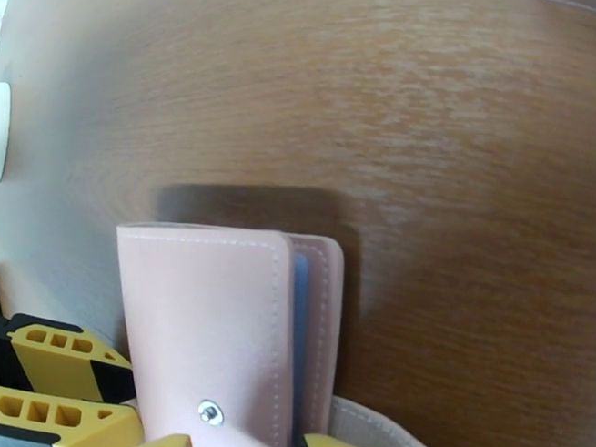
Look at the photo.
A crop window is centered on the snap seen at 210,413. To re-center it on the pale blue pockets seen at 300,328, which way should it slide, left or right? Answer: right
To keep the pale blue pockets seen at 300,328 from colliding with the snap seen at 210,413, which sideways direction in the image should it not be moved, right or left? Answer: left
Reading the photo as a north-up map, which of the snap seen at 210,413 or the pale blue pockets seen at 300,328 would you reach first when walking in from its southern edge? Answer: the snap
